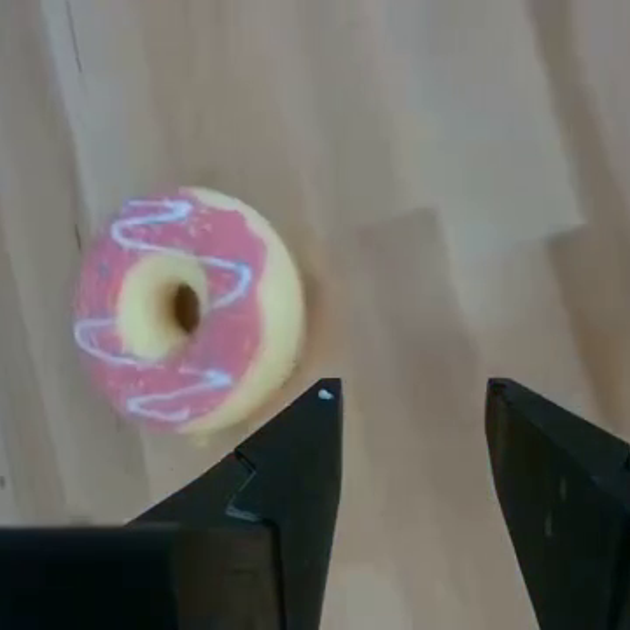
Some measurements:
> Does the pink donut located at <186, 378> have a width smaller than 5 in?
yes
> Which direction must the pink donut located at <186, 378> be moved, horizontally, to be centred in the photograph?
right
